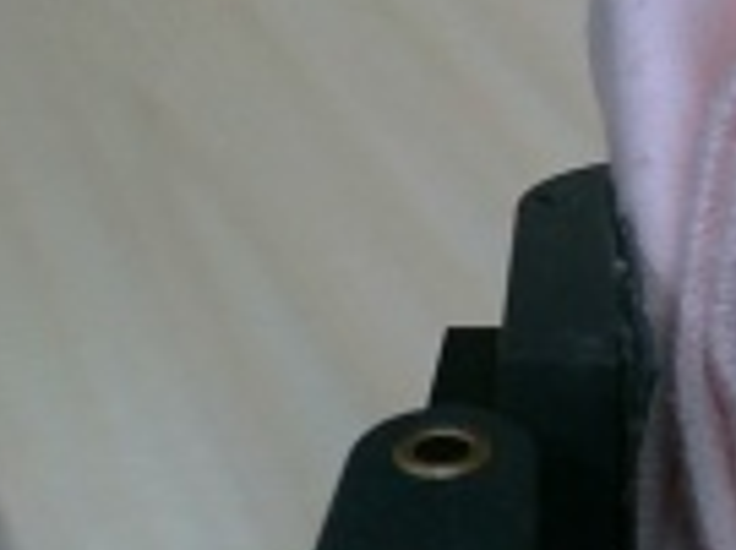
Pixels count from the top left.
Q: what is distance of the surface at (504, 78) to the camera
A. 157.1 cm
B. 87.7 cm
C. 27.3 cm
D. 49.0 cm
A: C
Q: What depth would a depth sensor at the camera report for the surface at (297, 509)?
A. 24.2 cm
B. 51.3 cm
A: A
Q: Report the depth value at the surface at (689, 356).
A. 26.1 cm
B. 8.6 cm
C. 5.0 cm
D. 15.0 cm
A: B
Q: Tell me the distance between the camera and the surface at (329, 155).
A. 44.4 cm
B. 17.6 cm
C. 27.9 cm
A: C
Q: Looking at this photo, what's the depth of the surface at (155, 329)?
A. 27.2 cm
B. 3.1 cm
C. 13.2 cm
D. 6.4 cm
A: A
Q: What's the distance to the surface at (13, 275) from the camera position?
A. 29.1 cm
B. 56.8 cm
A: A
